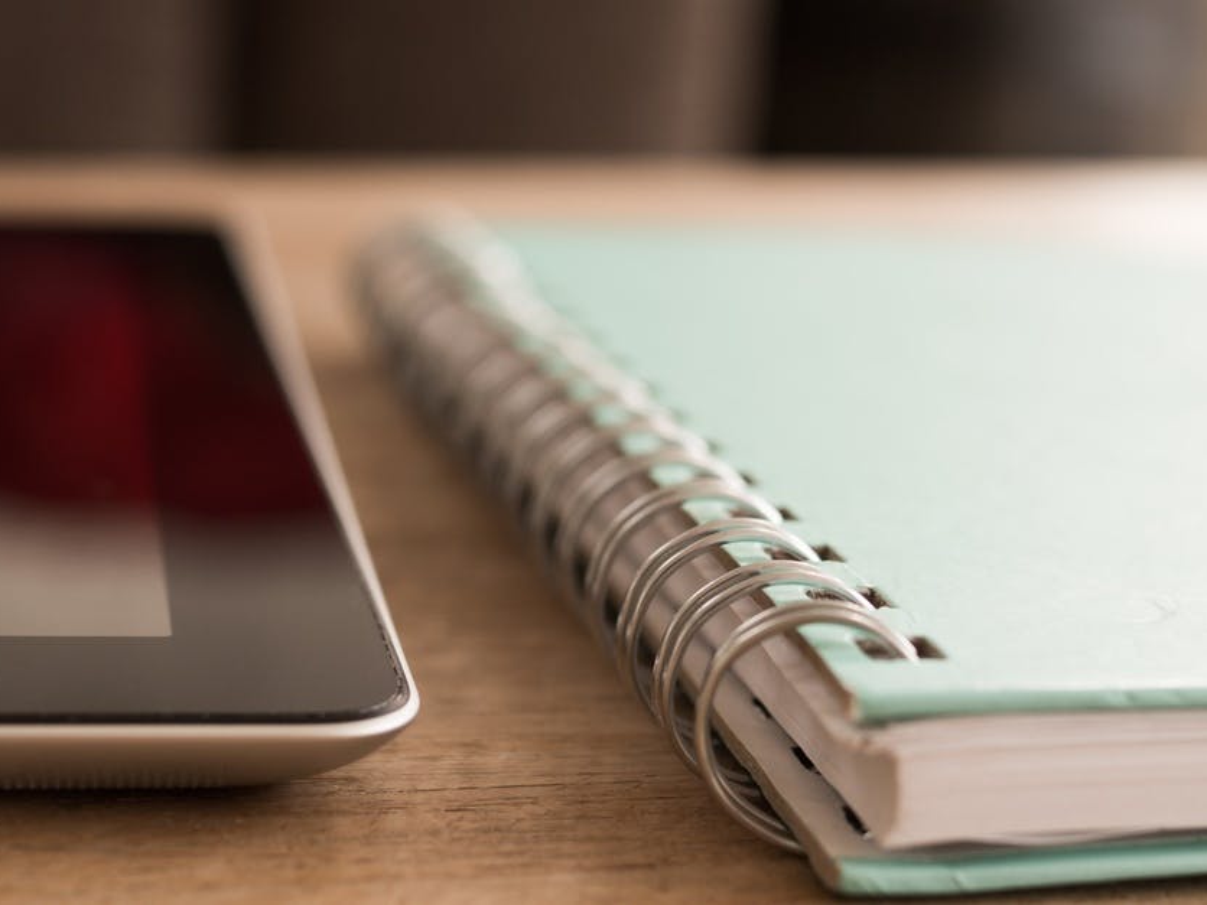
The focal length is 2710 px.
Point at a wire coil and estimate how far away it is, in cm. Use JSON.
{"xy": [599, 484], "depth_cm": 40.7}
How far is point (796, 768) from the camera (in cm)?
35.2
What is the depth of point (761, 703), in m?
0.360
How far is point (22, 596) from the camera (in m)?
0.369
